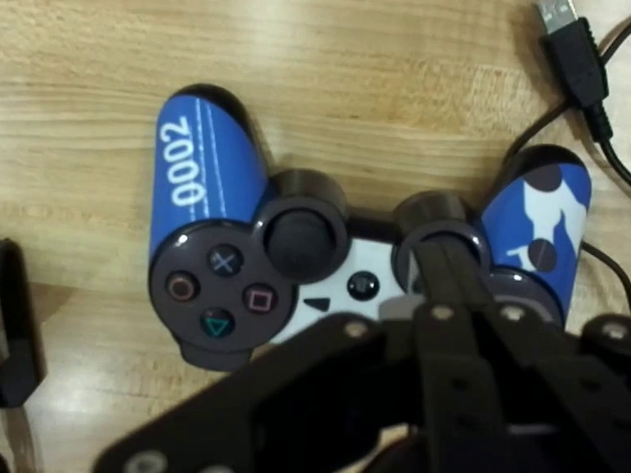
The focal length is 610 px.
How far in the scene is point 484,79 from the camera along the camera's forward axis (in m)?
0.224

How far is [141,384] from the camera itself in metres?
0.256

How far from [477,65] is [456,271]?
4.24 inches

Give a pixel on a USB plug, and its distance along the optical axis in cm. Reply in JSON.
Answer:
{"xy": [576, 63], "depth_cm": 20.8}

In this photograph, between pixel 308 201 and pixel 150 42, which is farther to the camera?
pixel 150 42

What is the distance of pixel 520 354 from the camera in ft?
0.366

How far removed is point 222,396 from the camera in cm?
10.0

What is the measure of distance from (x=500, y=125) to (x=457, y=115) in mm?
17

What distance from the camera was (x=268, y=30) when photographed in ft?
0.724

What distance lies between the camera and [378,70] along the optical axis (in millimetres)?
224

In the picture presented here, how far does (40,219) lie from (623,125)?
0.747 feet

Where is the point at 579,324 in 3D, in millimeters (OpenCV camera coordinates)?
(108, 36, 247)

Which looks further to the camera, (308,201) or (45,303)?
(45,303)

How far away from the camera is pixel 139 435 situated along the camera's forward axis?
3.62 inches

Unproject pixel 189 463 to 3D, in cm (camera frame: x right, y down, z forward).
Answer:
(-1.8, 3.2, 8.6)

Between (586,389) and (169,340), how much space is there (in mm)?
188

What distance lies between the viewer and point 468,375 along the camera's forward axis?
9.8 cm

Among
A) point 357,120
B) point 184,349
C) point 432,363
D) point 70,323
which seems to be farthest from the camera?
point 70,323
